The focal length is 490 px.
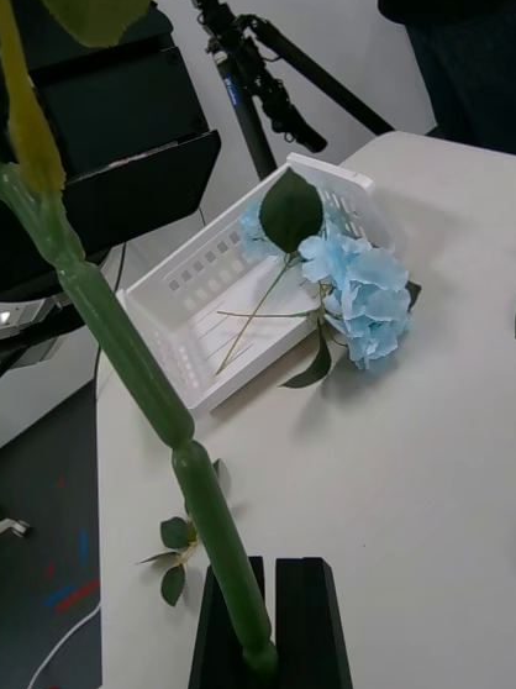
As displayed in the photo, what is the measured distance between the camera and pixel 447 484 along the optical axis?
15.76 inches

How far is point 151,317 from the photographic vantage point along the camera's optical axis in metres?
0.788

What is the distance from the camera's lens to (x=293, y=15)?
1.922m

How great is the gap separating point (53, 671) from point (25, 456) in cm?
118.8

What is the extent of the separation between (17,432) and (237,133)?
6.124 ft

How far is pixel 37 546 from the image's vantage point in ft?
6.167

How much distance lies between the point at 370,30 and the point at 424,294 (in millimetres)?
1985

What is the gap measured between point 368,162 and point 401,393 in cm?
54.6

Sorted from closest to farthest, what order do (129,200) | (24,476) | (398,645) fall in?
(129,200) < (398,645) < (24,476)

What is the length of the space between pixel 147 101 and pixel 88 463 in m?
2.136

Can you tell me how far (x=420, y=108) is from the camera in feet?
7.493

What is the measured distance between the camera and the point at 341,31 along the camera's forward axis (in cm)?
200.6

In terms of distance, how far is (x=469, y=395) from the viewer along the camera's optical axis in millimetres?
443

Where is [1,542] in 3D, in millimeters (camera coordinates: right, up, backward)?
(-1064, -824, -2026)

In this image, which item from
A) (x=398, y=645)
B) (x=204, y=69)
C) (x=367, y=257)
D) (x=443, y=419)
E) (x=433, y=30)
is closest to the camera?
(x=398, y=645)

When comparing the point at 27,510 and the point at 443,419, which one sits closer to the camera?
the point at 443,419

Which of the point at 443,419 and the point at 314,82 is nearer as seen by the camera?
the point at 443,419

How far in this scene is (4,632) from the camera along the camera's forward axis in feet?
5.461

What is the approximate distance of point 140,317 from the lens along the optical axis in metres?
0.753

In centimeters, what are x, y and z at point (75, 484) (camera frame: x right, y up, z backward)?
(-75.2, -57.8, -201.5)

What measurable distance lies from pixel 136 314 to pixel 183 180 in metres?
0.633

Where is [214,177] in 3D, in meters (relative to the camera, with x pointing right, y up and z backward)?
(-0.199, 0.763, -2.189)

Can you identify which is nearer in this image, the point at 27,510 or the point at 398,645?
the point at 398,645
